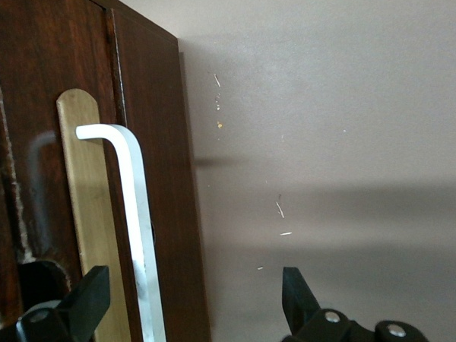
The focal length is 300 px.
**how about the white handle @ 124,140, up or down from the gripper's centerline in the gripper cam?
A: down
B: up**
B: up

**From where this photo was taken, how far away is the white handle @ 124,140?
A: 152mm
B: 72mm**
A: 152mm

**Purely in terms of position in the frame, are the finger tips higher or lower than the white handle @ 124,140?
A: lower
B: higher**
A: lower

